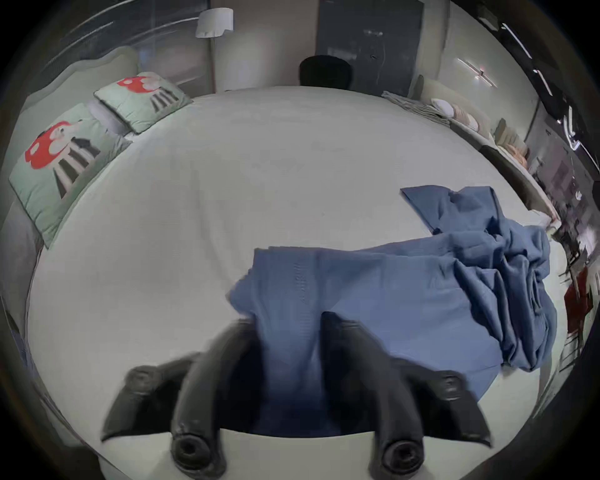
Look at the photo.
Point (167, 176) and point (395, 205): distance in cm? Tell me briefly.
Between point (167, 176) and point (395, 205), the distance is 31.2 centimetres.

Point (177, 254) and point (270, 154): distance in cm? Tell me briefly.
Between point (177, 254) and point (270, 154), the distance is 17.9 centimetres.

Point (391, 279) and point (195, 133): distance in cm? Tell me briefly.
Between point (391, 279) and point (195, 133), the distance is 44.7 centimetres.

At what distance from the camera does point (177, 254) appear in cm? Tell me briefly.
The z-distance from the camera to point (177, 254) is 13.5 centimetres.

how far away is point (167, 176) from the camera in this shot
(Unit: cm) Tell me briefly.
The z-distance from the camera to point (167, 176) is 20.8 centimetres.

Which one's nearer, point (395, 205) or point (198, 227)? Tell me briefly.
Comparing how far point (395, 205) and point (198, 227) are from the camera, the nearer is point (198, 227).

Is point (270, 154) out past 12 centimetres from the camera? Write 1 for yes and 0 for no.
1

